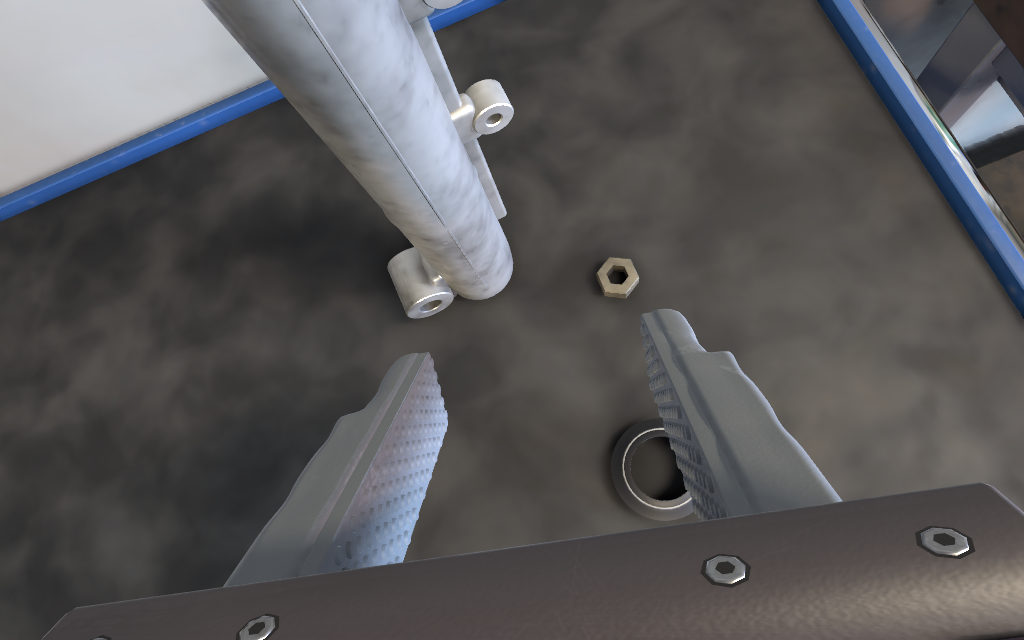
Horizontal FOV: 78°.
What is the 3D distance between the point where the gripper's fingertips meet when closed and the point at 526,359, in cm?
16.0

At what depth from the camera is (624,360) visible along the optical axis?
0.336 meters

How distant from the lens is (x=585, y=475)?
32.4cm

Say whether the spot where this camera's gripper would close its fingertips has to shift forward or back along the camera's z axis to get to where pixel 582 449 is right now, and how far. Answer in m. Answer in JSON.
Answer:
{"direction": "forward", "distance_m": 0.143}

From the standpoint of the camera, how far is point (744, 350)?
0.327 metres

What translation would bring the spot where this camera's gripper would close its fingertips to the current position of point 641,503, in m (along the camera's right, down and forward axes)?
(0.054, 0.073, 0.119)

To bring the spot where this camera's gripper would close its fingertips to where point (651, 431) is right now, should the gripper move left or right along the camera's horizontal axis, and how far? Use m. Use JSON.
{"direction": "right", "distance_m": 0.059}

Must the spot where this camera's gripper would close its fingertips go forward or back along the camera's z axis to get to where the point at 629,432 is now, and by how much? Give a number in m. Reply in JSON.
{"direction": "forward", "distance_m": 0.132}

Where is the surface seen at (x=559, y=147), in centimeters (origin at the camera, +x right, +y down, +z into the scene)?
(2.8, -10.1, 37.3)

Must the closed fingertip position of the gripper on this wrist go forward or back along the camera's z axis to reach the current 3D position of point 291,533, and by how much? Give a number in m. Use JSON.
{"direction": "back", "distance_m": 0.079}

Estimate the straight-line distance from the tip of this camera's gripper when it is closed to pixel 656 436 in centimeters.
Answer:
14.5

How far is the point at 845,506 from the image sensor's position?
2.71 inches

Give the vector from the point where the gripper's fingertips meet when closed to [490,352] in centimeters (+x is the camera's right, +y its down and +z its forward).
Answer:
(-2.0, 0.3, 16.4)

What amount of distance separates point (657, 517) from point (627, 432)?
1.67 inches

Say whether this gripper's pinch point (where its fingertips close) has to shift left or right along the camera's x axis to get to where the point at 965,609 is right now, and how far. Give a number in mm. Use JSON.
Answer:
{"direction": "right", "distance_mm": 30}

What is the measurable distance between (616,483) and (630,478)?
1.0 centimetres

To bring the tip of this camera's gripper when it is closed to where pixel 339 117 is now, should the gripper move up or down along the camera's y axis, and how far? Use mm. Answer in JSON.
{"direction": "up", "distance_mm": 71}

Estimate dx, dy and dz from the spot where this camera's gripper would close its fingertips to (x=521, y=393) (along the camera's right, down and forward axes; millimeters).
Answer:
(-3, 25, 155)

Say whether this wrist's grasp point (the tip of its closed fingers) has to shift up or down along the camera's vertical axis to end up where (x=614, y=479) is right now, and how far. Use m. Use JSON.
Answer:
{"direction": "down", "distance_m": 0.064}
